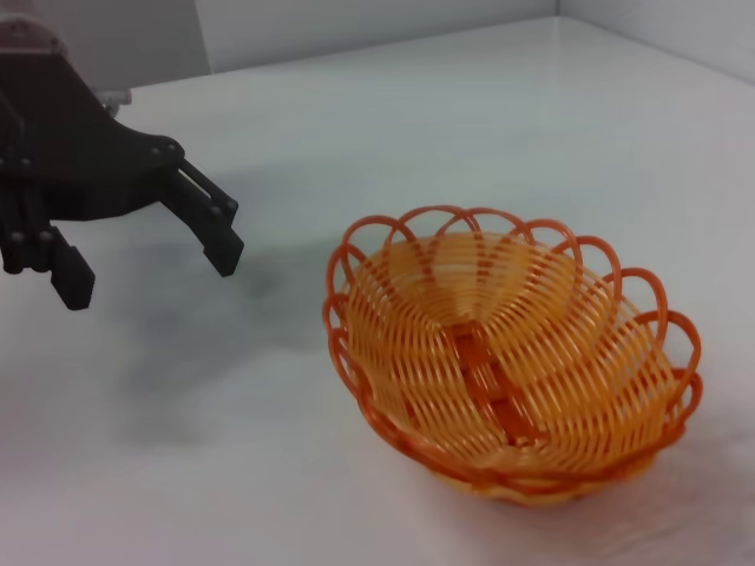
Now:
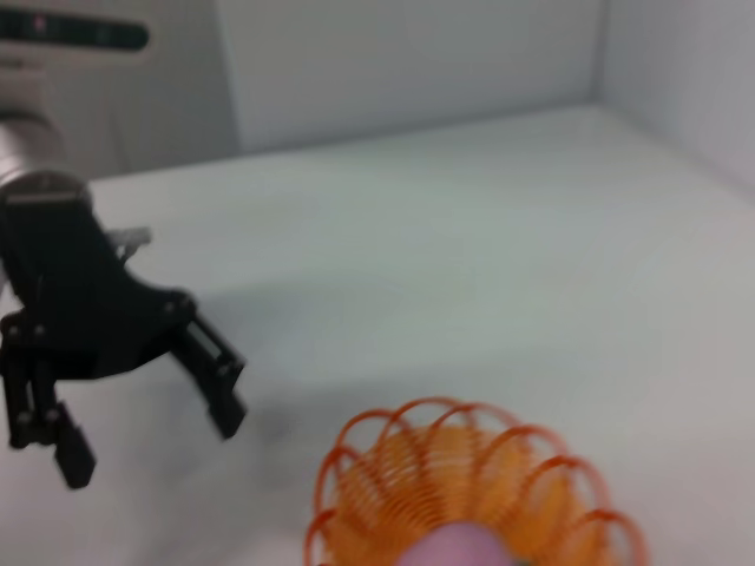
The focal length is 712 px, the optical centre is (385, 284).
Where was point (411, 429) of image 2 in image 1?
[415, 239]
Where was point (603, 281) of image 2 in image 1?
[587, 144]
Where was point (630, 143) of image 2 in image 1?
[600, 44]
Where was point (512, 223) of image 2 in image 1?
[492, 109]
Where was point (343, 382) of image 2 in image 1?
[338, 234]
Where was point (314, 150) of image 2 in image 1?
[284, 67]
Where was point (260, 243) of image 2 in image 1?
[238, 138]
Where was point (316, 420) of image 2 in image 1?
[314, 264]
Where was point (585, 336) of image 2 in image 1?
[575, 185]
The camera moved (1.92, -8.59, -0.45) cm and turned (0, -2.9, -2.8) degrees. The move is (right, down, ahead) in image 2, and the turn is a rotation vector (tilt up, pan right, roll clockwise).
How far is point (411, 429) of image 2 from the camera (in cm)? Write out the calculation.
Match in image 1: (415, 239)
Lens distortion: small
With the camera's turn undone = (415, 239) rotated by (0, 2.9, 2.8) degrees = (453, 241)
Shift in y = 241 − 429 = -188 px
Pixels from centre = 241 − 284 = -43 px
Depth = (focal length × move down − pixels from centre × move ahead) / shift = (712 × (-8.59) − (-43) × (-0.45)) / (-188) = (-6116.08 − 19.35) / (-188) = -6135.43 / (-188) = 32.6 cm
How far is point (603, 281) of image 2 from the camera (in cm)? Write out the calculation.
Match in image 1: (587, 144)
Lens distortion: small
With the camera's turn undone = (587, 144) rotated by (0, 2.9, 2.8) degrees = (633, 153)
Shift in y = 153 − 281 = -128 px
Pixels from centre = 153 − 284 = -131 px
Depth = (focal length × move down − pixels from centre × move ahead) / shift = (712 × (-8.59) − (-131) × (-0.45)) / (-128) = (-6116.08 − 58.95) / (-128) = -6175.03 / (-128) = 48.2 cm
